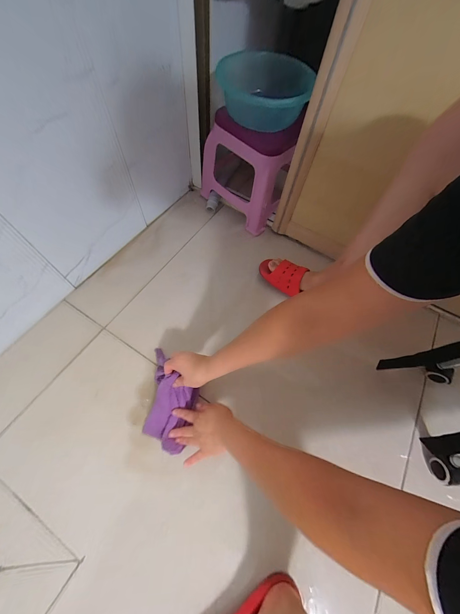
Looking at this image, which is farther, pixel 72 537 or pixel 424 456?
pixel 424 456

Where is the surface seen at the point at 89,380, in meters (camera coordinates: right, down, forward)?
(-0.348, 0.180, 0.563)

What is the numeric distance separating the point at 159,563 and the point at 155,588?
0.032 metres

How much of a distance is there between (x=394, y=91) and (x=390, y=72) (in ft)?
0.124

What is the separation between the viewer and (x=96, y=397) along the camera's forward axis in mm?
548

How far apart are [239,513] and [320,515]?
30.6 centimetres

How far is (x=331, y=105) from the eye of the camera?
48.4 cm

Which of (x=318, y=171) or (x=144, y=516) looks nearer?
(x=144, y=516)

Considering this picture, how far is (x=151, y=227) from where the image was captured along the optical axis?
0.821m

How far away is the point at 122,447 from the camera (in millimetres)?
513

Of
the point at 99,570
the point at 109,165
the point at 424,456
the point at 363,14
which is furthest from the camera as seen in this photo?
the point at 109,165

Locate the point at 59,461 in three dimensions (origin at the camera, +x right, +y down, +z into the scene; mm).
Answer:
(-362, 328, 485)

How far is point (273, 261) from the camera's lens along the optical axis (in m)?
0.707

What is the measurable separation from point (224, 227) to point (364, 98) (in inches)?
20.04

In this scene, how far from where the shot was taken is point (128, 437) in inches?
20.59

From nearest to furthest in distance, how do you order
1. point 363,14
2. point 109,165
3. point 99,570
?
point 363,14 → point 99,570 → point 109,165

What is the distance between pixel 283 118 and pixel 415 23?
0.274 metres

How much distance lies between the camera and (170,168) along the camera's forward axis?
84.3 cm

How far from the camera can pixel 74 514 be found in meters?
0.454

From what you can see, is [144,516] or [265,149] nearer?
[144,516]

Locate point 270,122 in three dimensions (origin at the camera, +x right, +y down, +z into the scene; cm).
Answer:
(10.7, -49.2, 60.9)

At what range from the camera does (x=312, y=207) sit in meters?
0.723

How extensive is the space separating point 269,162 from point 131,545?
0.951 meters
